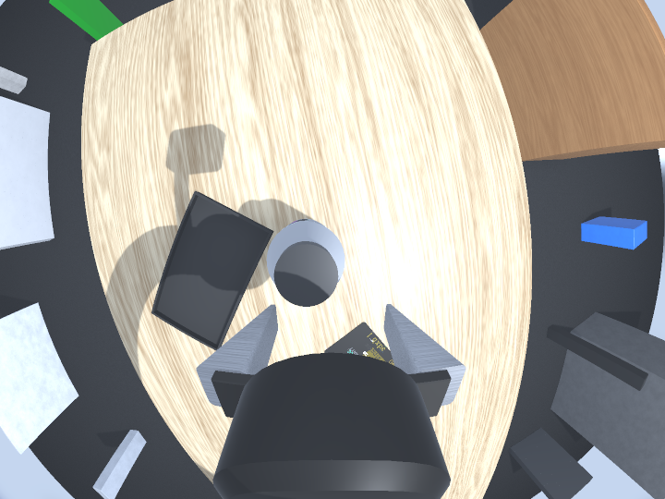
Give me the depth of the bottle at (306, 262). (in mm) Format: JSON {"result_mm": 119}
Give me the depth of the spot at (99, 200). (in mm) Format: JSON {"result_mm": 210}
Give me the depth of the tray at (209, 270). (in mm) Format: JSON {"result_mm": 232}
Give me the depth of the spot at (79, 237). (in mm) Format: JSON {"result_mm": 827}
Give me the depth of the spot at (242, 102). (in mm) Format: JSON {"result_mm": 216}
